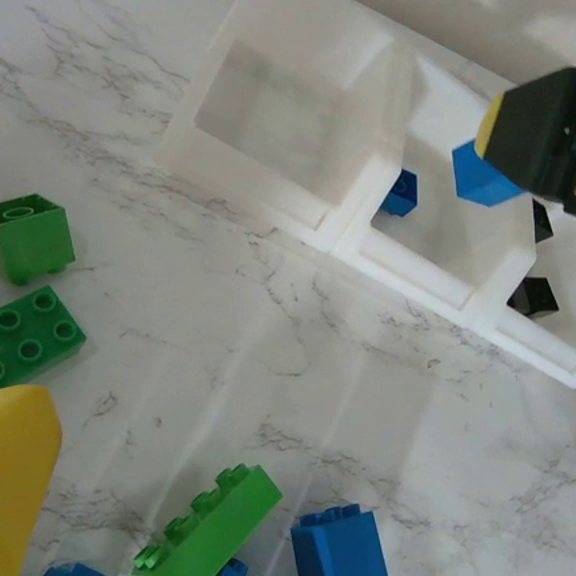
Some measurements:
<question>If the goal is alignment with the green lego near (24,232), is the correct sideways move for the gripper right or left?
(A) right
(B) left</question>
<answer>(B) left</answer>
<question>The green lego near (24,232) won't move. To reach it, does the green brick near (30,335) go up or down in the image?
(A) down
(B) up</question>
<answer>(B) up</answer>
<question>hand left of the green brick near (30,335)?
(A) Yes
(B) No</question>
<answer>(B) No</answer>
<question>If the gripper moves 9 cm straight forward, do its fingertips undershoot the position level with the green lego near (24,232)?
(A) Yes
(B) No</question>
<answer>(A) Yes</answer>
